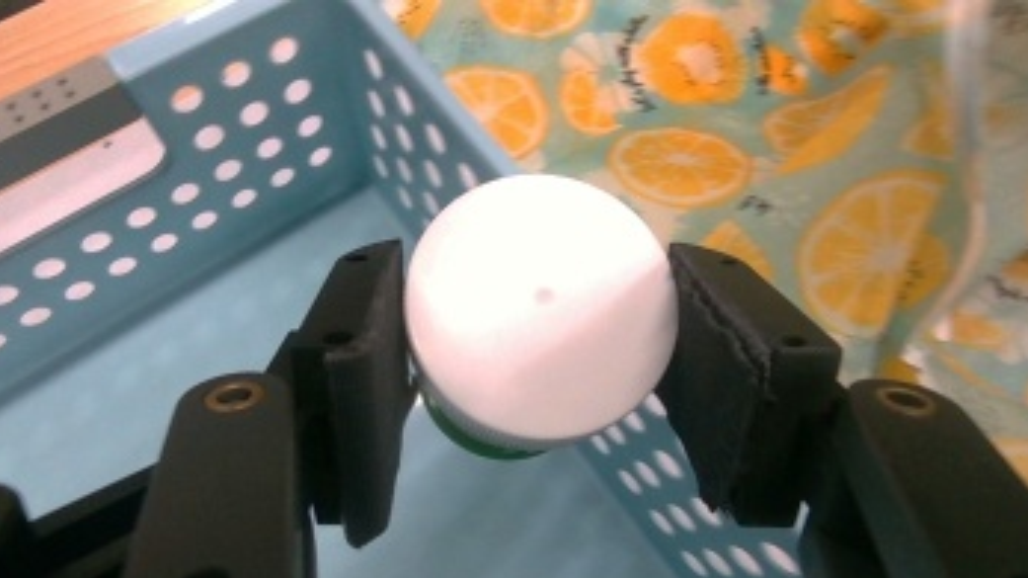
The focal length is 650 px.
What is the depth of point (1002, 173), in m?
0.17
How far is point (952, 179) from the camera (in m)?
0.17
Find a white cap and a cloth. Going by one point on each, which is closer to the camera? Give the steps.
White cap: pixel (540, 318), depth: about 8.4 cm
Cloth: pixel (863, 140), depth: about 17.6 cm
Comparison: 8.4 < 17.6
Closer: white cap
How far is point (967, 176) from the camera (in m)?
0.17
